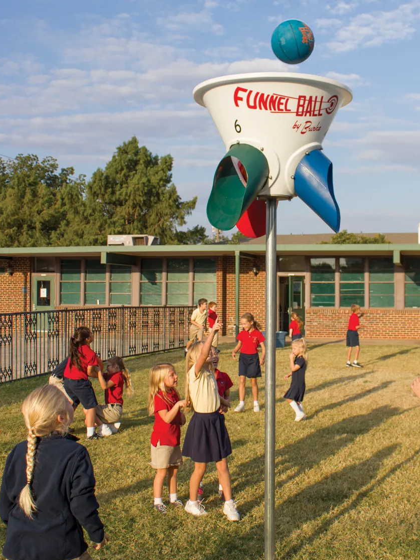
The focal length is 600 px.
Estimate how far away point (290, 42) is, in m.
3.834
